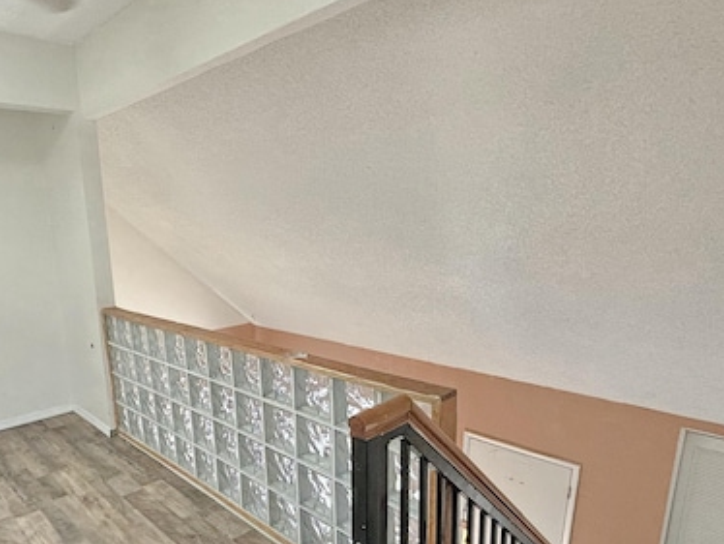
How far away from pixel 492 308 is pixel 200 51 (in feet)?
7.06

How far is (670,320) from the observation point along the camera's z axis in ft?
8.80

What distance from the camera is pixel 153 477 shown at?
8.75 ft

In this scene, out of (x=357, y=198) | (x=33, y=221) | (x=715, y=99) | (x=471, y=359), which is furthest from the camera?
(x=471, y=359)

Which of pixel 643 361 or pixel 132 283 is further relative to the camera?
pixel 132 283

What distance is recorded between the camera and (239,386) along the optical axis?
7.58 ft

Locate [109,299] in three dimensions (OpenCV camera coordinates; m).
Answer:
(-1.75, 0.18, 3.23)

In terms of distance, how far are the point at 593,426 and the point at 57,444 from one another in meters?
4.00

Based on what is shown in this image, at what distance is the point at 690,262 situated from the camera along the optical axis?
2304 mm

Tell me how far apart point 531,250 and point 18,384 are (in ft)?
11.6

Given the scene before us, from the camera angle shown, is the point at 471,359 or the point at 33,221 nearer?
the point at 33,221

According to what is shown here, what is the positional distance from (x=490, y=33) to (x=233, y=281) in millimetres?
3768

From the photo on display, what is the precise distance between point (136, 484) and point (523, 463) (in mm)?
3303

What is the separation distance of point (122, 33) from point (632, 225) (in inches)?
98.3

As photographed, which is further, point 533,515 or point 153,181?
point 533,515

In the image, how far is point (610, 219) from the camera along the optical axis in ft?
7.39

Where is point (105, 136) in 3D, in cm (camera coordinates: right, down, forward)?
(-178, -93, 339)

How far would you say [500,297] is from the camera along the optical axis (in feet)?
10.2

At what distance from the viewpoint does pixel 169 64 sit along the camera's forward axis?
2.30 metres

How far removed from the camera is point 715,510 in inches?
153

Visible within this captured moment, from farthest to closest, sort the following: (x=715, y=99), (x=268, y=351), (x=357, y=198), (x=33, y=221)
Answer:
(x=33, y=221), (x=357, y=198), (x=268, y=351), (x=715, y=99)

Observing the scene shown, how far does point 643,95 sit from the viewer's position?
178 centimetres

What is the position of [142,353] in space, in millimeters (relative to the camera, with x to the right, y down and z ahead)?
(-1360, 499, 2885)
